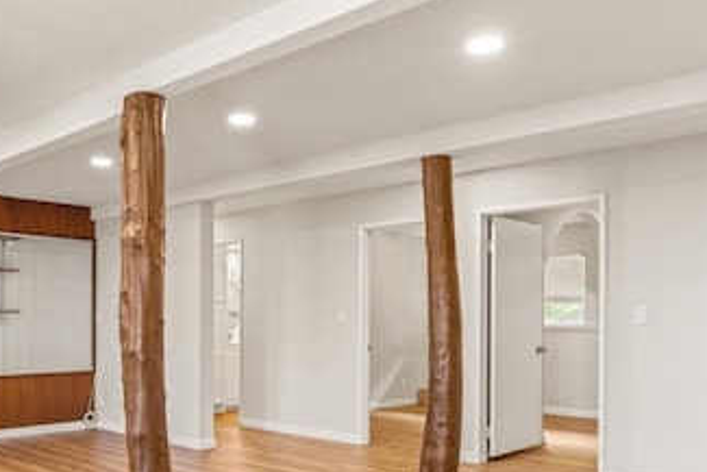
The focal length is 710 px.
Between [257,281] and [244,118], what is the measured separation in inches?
143

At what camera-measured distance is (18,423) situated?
22.4ft

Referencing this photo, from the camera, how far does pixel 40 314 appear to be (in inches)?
290

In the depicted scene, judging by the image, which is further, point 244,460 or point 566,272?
point 566,272

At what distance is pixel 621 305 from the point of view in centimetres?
549

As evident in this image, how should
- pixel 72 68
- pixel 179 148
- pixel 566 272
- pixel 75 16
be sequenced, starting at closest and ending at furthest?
pixel 75 16, pixel 72 68, pixel 179 148, pixel 566 272

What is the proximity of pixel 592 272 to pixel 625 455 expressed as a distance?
14.7 feet

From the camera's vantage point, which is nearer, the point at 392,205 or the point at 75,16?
the point at 75,16

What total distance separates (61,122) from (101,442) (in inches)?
153

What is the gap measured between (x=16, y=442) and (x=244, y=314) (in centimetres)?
276

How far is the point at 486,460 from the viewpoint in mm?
5983

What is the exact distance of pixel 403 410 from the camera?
30.7ft

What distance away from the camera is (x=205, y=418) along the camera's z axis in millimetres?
6466

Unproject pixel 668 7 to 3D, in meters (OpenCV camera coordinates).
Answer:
(1.20, -0.87, 3.13)

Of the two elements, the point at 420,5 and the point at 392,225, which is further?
the point at 392,225

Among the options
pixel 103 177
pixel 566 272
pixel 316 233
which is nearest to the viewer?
pixel 103 177

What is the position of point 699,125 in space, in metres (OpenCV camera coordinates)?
(2.12, -0.66, 4.97)

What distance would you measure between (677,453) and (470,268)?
205 centimetres

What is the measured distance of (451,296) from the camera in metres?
4.99

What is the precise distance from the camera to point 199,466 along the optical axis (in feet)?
18.2

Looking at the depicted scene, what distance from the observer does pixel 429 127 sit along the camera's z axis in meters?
4.78

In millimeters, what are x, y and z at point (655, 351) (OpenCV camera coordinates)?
(2078, 832, 5301)

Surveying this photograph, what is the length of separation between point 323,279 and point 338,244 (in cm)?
39
